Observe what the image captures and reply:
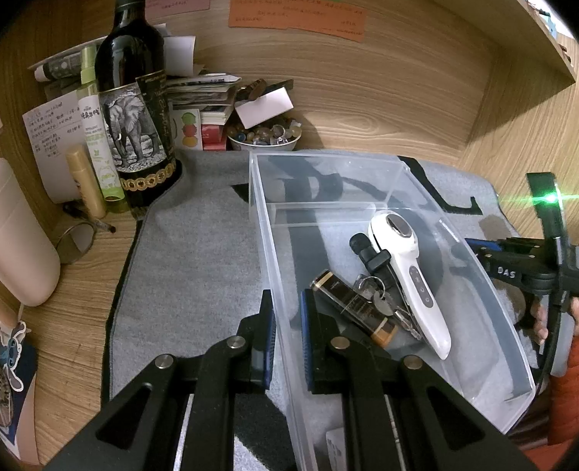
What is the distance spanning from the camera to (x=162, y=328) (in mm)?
154

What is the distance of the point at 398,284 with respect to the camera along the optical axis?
0.617 ft

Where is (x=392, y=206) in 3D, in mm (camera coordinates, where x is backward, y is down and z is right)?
(-245, -32, 115)

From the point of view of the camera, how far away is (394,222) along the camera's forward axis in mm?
206

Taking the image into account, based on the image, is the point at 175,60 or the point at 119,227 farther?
the point at 119,227

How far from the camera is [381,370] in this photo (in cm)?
6.6

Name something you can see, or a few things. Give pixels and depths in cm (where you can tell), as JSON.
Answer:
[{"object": "clear bin", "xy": [478, 281]}, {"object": "dark lighter", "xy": [352, 308], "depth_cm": 17.2}]

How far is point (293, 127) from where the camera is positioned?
31.5 centimetres

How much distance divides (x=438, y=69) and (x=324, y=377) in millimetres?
500

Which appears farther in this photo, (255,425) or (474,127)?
(474,127)

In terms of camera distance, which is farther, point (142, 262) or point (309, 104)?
point (309, 104)

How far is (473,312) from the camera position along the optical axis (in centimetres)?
18.7

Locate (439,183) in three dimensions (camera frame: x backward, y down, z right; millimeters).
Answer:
(-359, -94, 273)

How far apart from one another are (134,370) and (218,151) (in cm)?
25.4

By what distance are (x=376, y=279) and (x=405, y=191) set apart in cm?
9.9

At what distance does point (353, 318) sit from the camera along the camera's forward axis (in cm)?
16.9

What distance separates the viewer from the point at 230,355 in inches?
2.75

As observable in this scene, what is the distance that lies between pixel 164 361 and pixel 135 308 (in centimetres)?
13.3
